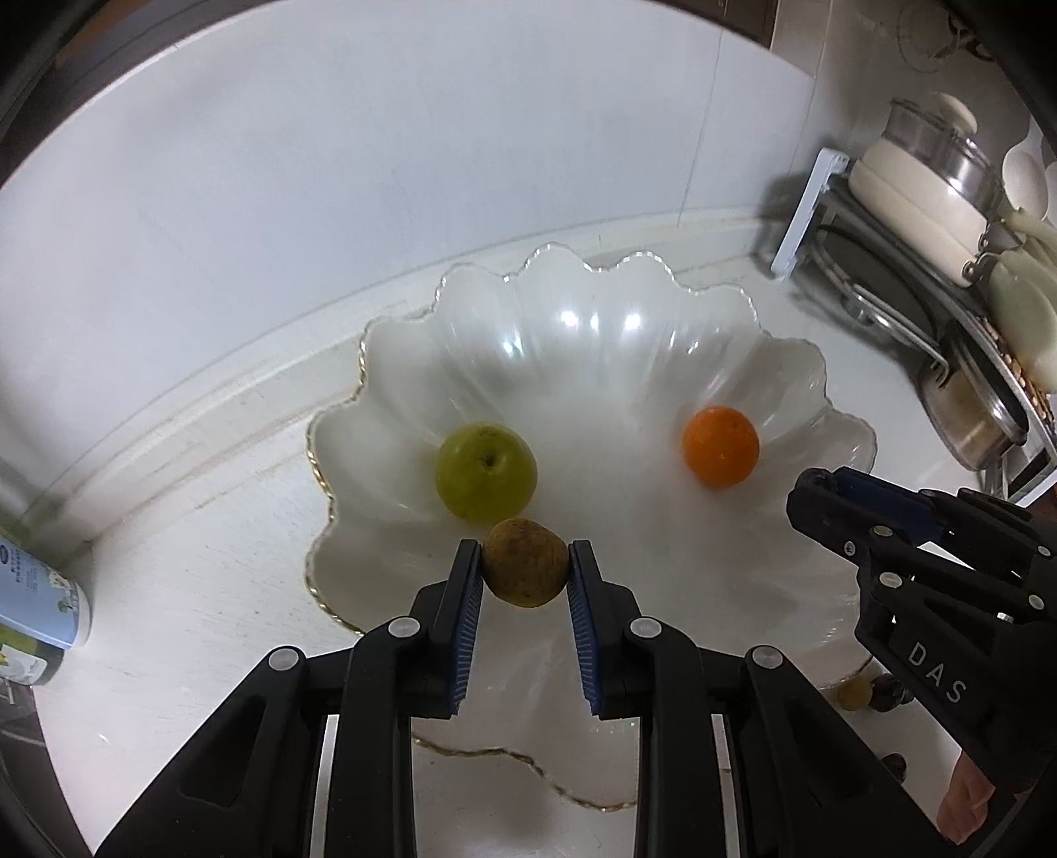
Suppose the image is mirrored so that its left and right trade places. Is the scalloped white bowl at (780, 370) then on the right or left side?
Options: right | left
left
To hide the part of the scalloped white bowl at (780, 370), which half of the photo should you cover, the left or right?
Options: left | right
right
